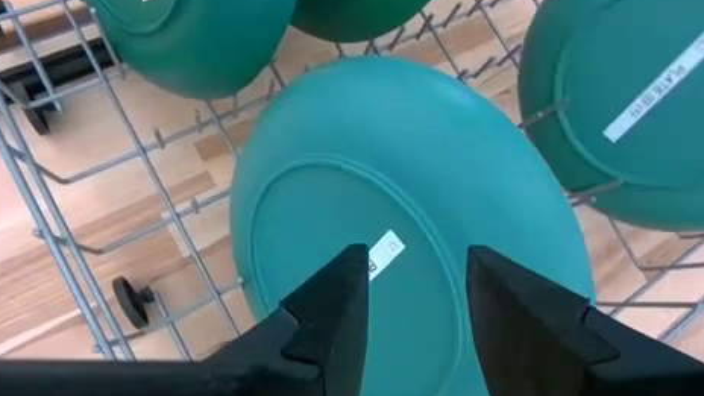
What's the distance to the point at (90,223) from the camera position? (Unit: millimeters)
410mm
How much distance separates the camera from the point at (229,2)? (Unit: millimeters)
277mm
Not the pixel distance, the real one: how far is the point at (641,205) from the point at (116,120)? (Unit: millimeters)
450mm
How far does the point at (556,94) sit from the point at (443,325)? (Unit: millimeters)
253mm
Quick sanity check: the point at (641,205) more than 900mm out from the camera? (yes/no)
No
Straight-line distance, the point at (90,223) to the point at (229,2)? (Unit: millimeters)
237mm
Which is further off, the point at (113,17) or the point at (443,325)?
The point at (113,17)
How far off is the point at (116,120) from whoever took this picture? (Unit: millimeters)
431mm
